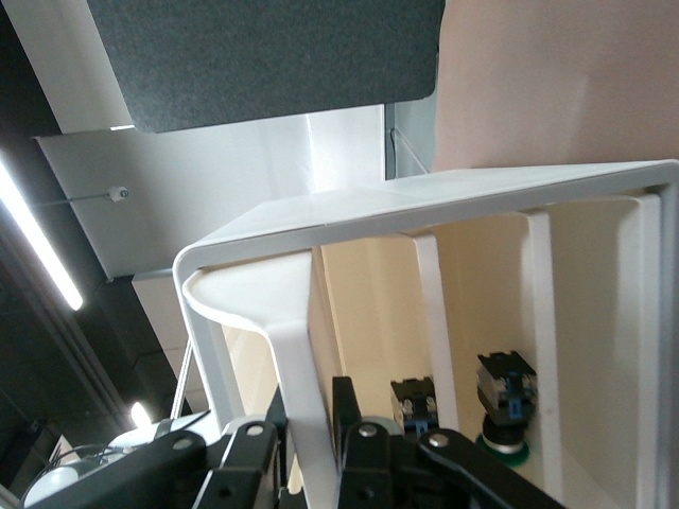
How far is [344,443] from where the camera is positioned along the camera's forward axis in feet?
0.375

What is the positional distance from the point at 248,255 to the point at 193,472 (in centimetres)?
12.4

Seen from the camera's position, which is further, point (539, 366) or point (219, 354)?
point (539, 366)

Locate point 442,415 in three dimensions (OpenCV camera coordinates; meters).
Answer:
(0.064, 0.100, 0.261)

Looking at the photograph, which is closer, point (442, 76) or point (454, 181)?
point (454, 181)

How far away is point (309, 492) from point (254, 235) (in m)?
0.126

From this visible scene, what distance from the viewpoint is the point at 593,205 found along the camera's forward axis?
268 mm

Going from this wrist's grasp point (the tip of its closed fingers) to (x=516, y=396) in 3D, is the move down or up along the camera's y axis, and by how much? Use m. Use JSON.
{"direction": "down", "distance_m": 0.032}

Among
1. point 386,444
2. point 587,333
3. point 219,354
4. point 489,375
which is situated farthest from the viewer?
point 587,333

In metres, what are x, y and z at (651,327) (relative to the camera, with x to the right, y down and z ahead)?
(0.193, 0.043, 0.255)

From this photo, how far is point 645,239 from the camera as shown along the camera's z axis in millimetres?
244

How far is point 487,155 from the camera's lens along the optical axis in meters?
0.499

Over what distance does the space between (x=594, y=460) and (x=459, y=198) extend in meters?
0.263

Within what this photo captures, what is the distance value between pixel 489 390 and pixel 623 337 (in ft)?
0.316

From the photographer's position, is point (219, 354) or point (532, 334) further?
point (532, 334)

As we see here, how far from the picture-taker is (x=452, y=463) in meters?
0.102

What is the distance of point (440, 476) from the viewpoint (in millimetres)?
102

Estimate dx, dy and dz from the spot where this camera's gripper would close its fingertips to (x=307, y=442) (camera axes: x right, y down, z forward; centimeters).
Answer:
(-0.1, -0.3, -3.3)

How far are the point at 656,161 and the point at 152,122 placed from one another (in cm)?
281.3

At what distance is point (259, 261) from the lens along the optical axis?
22.1 cm

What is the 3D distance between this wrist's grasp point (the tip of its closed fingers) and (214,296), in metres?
0.066

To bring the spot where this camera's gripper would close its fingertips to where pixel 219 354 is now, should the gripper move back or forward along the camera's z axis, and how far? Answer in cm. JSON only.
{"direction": "forward", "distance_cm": 6.7}

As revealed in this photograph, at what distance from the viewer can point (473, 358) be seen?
0.305 m

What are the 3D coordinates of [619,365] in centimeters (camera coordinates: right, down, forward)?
(19.3, 7.4, 28.5)

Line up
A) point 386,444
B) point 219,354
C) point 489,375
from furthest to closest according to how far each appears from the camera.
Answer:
point 489,375
point 219,354
point 386,444

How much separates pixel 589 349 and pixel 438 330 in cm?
14.7

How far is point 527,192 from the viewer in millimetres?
221
